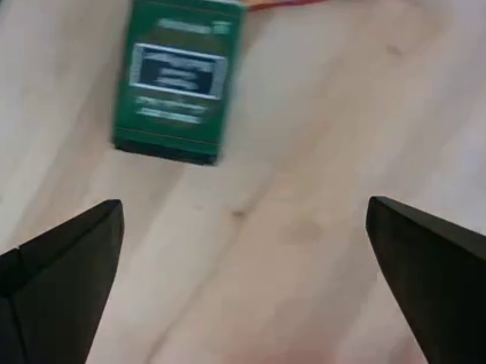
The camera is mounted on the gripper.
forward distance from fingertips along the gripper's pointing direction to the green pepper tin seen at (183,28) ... 9.7 cm.
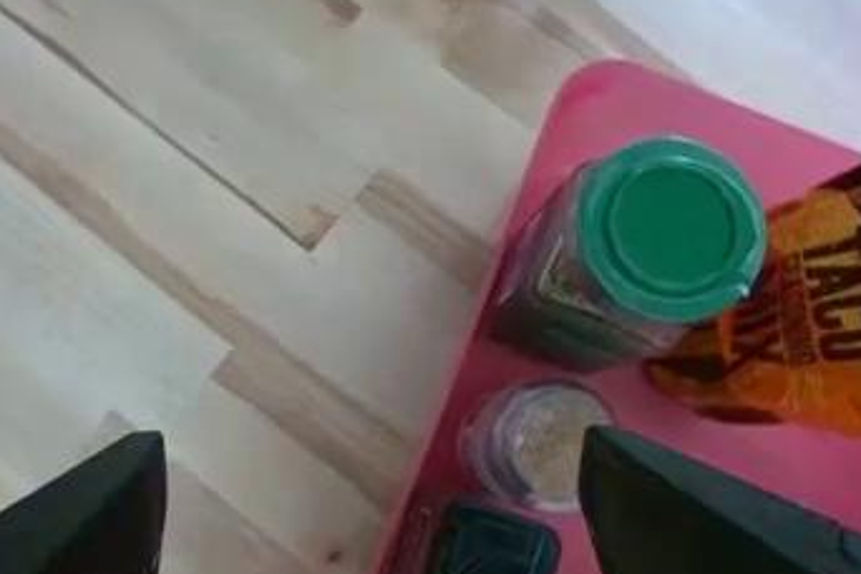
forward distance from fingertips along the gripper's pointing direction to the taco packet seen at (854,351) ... 10.3 cm.
